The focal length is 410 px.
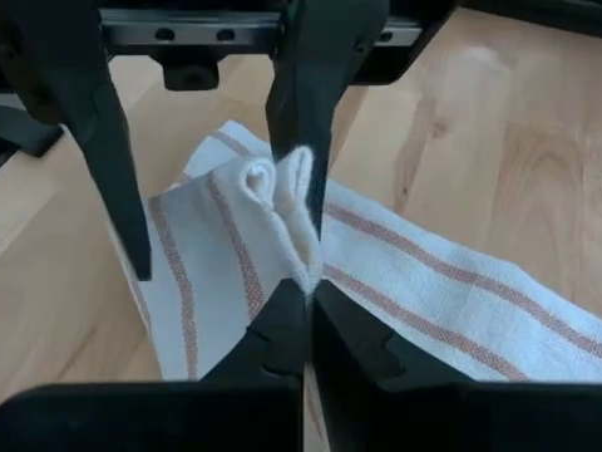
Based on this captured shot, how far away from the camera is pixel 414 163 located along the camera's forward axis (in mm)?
254

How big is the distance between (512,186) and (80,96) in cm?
23.4

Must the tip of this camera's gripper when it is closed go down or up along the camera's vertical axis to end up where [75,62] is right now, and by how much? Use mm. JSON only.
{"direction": "up", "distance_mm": 61}

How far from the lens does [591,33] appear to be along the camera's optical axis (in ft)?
1.118

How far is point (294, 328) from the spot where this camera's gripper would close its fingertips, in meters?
0.032

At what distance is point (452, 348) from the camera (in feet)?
0.627

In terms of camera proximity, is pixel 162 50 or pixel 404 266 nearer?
pixel 162 50

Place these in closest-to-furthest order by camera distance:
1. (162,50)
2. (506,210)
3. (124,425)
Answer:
(124,425) → (162,50) → (506,210)

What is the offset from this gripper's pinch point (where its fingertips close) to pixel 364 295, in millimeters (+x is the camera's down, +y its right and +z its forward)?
(15, 29, 93)

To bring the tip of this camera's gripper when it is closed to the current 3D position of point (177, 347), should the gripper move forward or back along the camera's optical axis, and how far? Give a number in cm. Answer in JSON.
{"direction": "forward", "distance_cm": 5.9}

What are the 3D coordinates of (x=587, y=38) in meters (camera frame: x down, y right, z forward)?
(-0.149, 0.227, 0.341)

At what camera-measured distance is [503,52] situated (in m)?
0.324

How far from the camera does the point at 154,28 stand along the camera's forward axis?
0.402 feet

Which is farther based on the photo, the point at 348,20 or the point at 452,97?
the point at 452,97

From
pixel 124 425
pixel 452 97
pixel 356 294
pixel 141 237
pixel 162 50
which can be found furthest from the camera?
pixel 452 97

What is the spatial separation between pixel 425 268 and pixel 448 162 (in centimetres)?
7.8

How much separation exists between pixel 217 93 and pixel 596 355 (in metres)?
0.259

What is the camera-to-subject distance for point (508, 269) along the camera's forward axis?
21.6cm

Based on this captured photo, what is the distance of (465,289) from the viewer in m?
0.209

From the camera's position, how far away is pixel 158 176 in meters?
0.235

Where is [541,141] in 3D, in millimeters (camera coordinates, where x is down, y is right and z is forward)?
(-54, 153, 272)

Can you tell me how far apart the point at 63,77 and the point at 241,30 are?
0.059 metres

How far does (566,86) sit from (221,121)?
24.7 cm

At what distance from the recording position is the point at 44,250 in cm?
20.3

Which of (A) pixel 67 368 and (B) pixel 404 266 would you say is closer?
(A) pixel 67 368

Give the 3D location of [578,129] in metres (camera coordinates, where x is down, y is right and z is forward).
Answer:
(-0.063, 0.181, 0.280)

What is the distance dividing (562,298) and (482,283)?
1.53 inches
